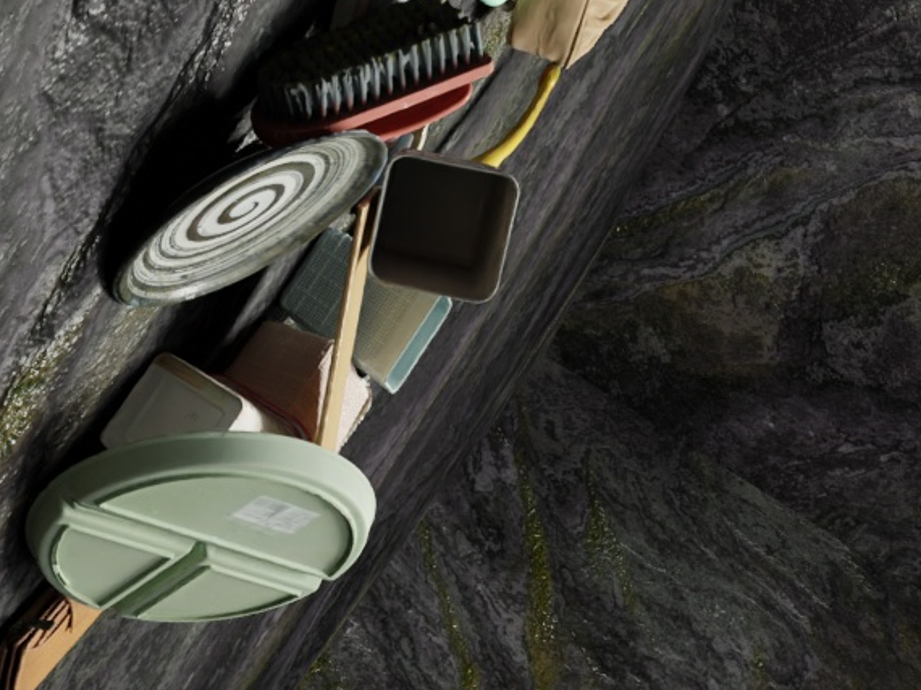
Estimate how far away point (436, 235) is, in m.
0.99
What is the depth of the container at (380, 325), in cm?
120.2
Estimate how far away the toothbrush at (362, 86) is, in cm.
91.0
